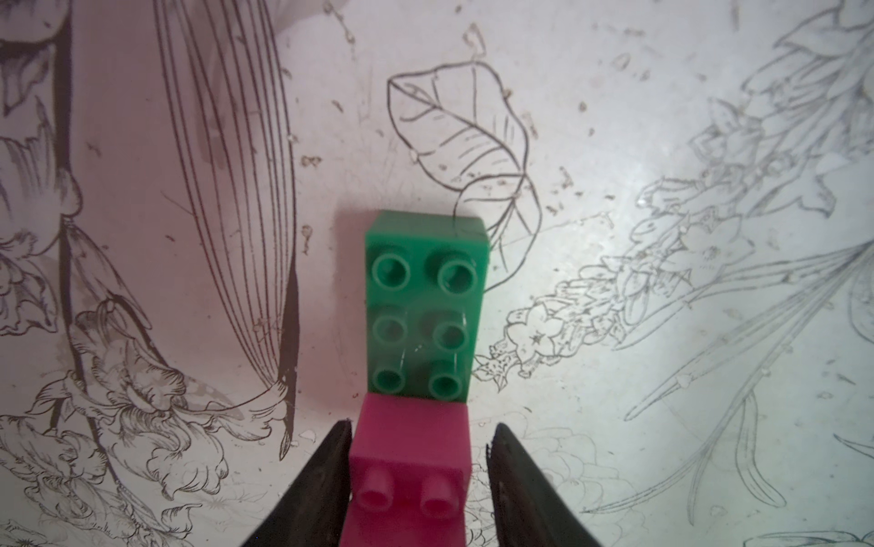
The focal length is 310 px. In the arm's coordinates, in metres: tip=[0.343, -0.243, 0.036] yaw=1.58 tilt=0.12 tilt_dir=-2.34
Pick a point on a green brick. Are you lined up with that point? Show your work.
Green brick: at (426, 303)
Where the gripper would land: (423, 441)
Error right in the image ≈ 0.000 m
Error up in the image ≈ 0.043 m
Image right, in the arm's axes = (cos(yaw), sin(yaw)) = (cos(1.58), sin(1.58)) = (-0.009, 1.000)
Image up, in the arm's axes = (-sin(yaw), cos(yaw)) = (-1.000, -0.009)
Move = error right × image right + error up × image up = 0.000 × (-0.009, 1.000) + 0.043 × (-1.000, -0.009) = (-0.043, 0.000) m
New position = tip + move = (0.343, -0.243) + (-0.043, 0.000) = (0.300, -0.243) m
Distance to move = √((-0.043)² + 0.000²) = 0.043 m
Lined up (within 0.02 m)? 0.043 ≥ 0.02, so no
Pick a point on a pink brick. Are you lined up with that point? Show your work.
Pink brick: at (409, 455)
Where the gripper would land: (423, 441)
Error right in the image ≈ -0.002 m
Error up in the image ≈ 0.012 m (measured parallel to the ground, though from here the point appears below the landing spot)
Image right, in the arm's axes = (cos(yaw), sin(yaw)) = (cos(1.58), sin(1.58)) = (-0.009, 1.000)
Image up, in the arm's axes = (-sin(yaw), cos(yaw)) = (-1.000, -0.009)
Move = error right × image right + error up × image up = -0.002 × (-0.009, 1.000) + 0.012 × (-1.000, -0.009) = (-0.012, -0.002) m
New position = tip + move = (0.343, -0.243) + (-0.012, -0.002) = (0.331, -0.245) m
Distance to move = √((-0.012)² + (-0.002)²) = 0.012 m
Lined up (within 0.02 m)? 0.012 < 0.02, so yes
